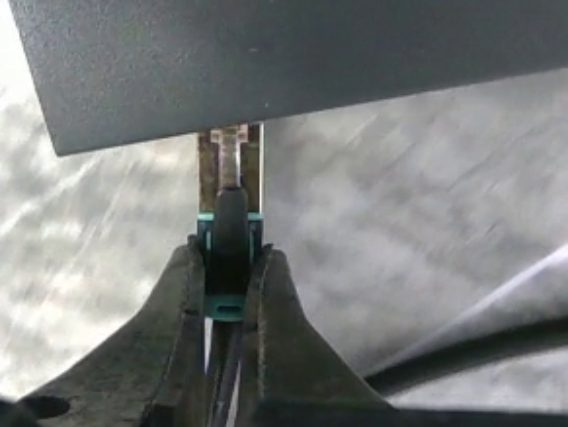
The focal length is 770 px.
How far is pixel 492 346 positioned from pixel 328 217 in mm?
47

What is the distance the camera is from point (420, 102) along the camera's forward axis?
146 mm

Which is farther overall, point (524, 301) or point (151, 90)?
point (524, 301)

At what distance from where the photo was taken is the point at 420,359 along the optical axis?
0.562 ft

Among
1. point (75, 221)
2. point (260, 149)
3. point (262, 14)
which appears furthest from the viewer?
point (75, 221)

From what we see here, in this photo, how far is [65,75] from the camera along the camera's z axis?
0.11 metres

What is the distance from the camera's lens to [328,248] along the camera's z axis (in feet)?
0.52

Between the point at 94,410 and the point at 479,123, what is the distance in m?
0.10

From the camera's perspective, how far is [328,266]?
0.16 metres

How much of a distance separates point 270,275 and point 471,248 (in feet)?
0.17

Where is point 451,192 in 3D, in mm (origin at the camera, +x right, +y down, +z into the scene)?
(33, -4, 154)

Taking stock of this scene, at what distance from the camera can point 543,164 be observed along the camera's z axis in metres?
0.15

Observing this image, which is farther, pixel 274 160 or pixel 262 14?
pixel 274 160

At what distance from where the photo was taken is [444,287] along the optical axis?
0.16 meters

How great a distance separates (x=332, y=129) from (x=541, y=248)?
0.05m

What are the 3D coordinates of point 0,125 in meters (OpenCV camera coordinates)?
(-0.055, -0.017, 0.146)

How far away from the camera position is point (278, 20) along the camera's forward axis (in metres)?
0.11

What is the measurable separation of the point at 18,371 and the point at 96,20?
0.309 feet

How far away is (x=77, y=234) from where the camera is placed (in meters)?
0.16

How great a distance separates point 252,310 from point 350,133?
50mm

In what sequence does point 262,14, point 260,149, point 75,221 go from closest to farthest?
point 262,14 → point 260,149 → point 75,221

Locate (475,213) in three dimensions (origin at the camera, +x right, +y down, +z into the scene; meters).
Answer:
(0.038, 0.000, 0.156)
